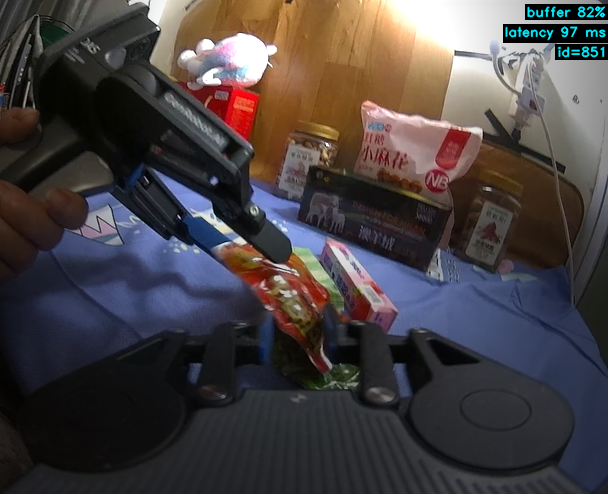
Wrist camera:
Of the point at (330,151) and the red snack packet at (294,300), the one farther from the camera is the point at (330,151).
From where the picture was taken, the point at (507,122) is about 0.413 metres away.
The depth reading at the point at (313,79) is 0.548 metres.
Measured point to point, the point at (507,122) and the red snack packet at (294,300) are 0.575 metres apart.
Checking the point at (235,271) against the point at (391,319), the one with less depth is the point at (235,271).
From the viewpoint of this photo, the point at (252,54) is 0.488 metres away.
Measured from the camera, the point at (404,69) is 0.466 metres away.
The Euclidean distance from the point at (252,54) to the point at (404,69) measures 0.315 metres.
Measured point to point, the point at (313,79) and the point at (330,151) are 0.192 metres apart.
